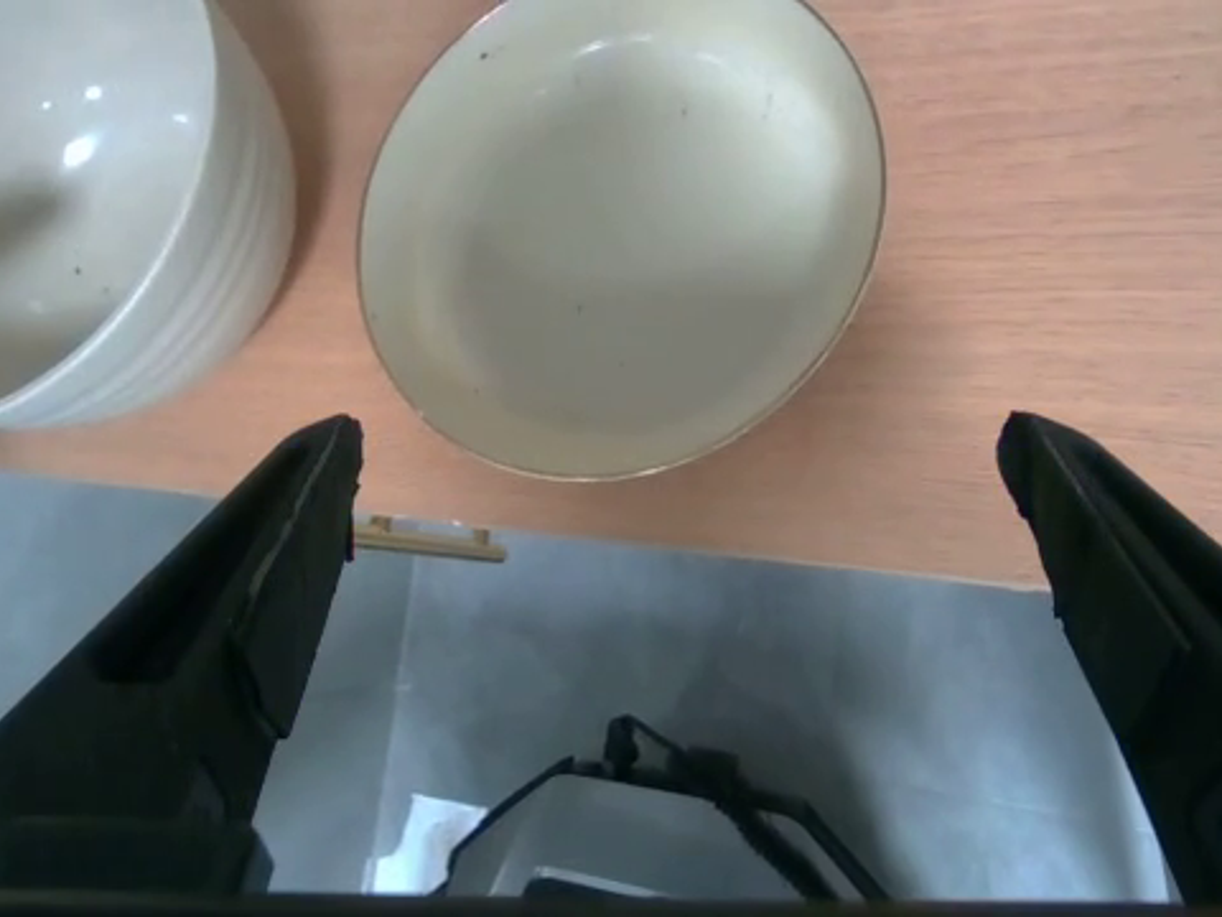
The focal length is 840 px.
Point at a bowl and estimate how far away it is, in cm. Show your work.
Pixel: (622, 212)
Endpoints: (360, 239), (877, 239)
Apparent size = 877 - 360 = 517 px
Real size ≈ 15.0 cm
Depth = focal length * real size / apparent size = 840 * 15.0 / 517 = 24.4 cm
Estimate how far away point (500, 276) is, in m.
0.262
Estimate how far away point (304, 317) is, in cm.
28.0
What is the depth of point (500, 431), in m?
0.235
